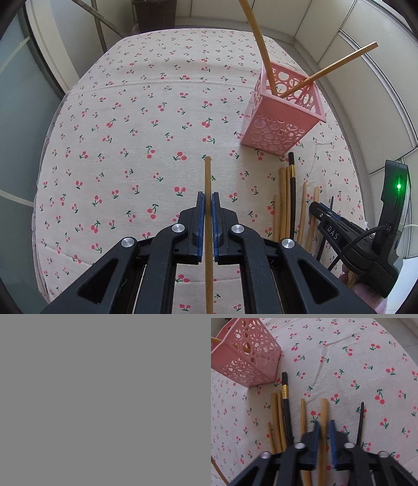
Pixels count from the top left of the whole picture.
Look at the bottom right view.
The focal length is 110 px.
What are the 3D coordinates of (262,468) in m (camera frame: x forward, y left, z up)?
(0.057, 0.035, -0.043)

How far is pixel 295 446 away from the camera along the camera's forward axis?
8.0cm

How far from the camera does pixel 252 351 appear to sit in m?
0.11

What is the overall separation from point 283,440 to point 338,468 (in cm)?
8.4

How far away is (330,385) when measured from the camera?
0.14m

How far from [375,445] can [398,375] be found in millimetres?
97

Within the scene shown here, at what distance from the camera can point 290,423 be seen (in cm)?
13.6

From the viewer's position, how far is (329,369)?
14.2 centimetres

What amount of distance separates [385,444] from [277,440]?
0.13 metres

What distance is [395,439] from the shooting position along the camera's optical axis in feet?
0.33

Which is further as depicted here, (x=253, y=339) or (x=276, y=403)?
(x=276, y=403)

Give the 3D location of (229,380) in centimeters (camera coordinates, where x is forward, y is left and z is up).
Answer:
(20.6, 20.5, 4.8)

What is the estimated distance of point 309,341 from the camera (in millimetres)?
164

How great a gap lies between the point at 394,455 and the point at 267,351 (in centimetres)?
21.3

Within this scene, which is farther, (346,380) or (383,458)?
(346,380)

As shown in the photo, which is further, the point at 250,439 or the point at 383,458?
the point at 250,439

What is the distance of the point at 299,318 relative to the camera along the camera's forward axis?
0.628 ft
